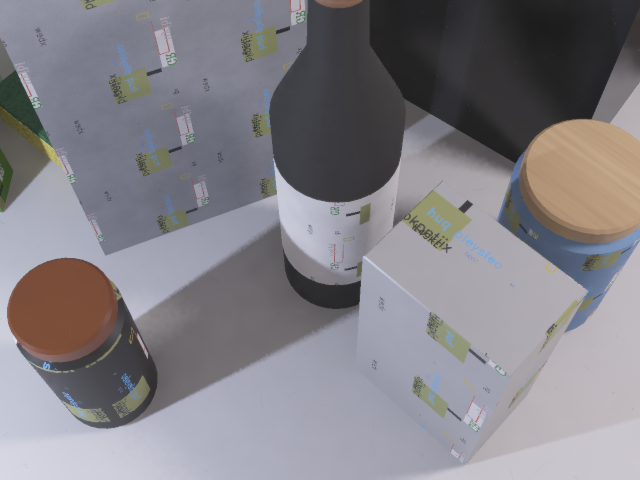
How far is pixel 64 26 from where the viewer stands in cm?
46.9

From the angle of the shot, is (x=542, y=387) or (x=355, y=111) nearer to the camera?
(x=355, y=111)

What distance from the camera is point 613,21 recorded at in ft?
1.77

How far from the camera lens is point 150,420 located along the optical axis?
0.61m

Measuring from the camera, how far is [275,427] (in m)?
0.61

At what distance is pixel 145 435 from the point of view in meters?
0.61

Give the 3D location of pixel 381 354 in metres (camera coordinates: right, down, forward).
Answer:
(0.038, 0.071, 0.566)

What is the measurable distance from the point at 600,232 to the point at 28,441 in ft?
1.28

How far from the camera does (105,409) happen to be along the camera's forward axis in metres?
0.57

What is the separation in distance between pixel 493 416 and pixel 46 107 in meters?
0.31

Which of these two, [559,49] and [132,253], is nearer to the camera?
[559,49]

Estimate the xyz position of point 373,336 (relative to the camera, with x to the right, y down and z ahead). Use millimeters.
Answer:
(33, 59, 554)

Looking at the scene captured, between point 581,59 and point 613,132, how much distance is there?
0.208ft

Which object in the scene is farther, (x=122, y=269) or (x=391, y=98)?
(x=122, y=269)

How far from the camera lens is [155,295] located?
0.66 m

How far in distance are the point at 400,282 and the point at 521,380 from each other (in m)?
0.10

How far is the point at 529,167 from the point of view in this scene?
1.739 feet

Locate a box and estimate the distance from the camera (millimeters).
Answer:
(458, 319), 461 millimeters
